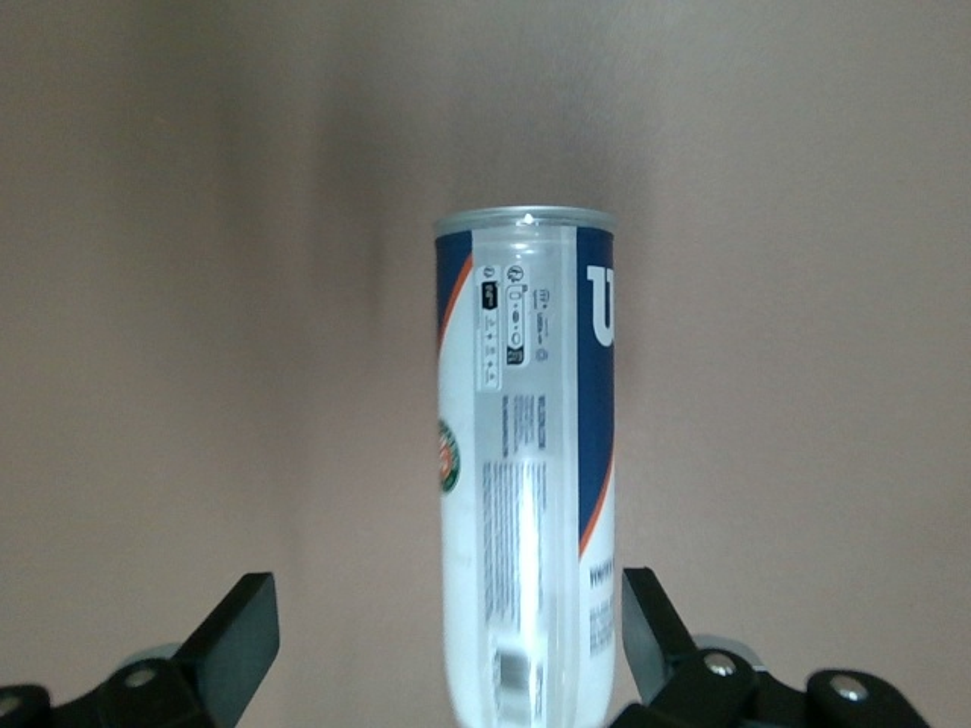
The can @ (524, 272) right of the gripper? Yes
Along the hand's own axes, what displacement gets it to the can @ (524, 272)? Right 2.1 cm, then up 8.6 cm, then forward 1.9 cm
